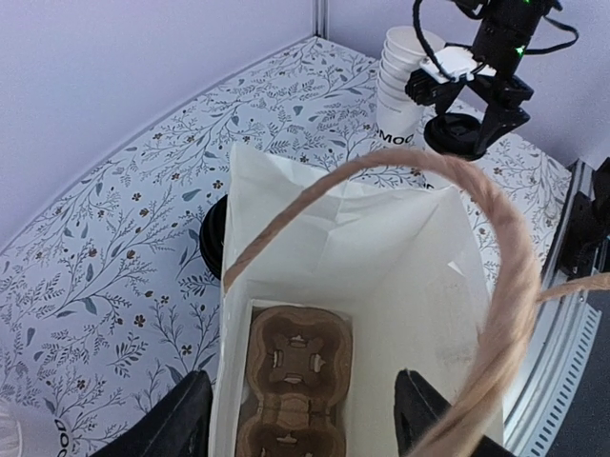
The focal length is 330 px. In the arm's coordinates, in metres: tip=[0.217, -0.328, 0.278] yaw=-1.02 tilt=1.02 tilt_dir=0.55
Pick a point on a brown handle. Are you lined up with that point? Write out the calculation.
Brown handle: pixel (454, 437)
Where the gripper would land if lowered straight down: (304, 404)
Offset right in the picture ≈ 0.034 m
Offset up in the picture ≈ -0.016 m
Picture right, in the arm's axes = (cos(yaw), sin(yaw)) = (cos(-1.02), sin(-1.02)) = (0.523, -0.852)
Picture up, in the arm's axes = (-sin(yaw), cos(yaw)) = (0.852, 0.523)
Move = offset right × picture right + offset up × picture up = 0.034 × (0.523, -0.852) + (-0.016) × (0.852, 0.523) = (0.004, -0.037) m
New position = tip + move = (0.217, -0.328) + (0.004, -0.037) = (0.221, -0.365) m
Length of the move = √(0.004² + (-0.037)²) = 0.037 m
Lined up (within 0.02 m)? 0.037 ≥ 0.02, so no
